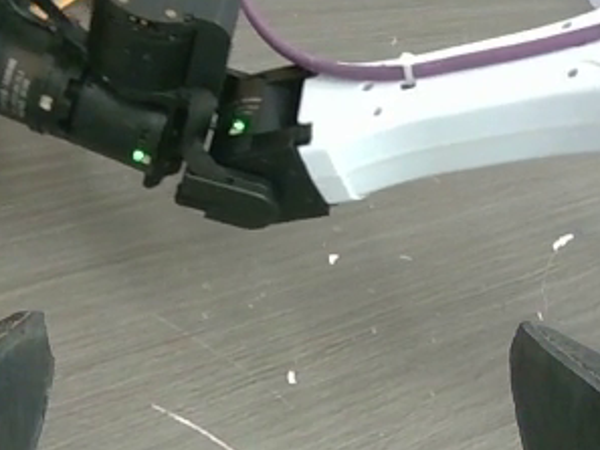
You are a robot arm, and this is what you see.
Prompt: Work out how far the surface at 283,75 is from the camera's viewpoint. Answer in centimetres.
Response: It's roughly 42.9 centimetres from the lens.

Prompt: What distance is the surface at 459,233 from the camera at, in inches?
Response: Somewhere near 26.0 inches.

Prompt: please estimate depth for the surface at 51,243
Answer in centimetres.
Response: Around 51.3 centimetres.

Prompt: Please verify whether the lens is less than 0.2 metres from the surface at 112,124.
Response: no

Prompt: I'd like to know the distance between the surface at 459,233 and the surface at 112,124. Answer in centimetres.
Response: Around 34.6 centimetres, point to point.

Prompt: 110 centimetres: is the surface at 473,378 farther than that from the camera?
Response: no

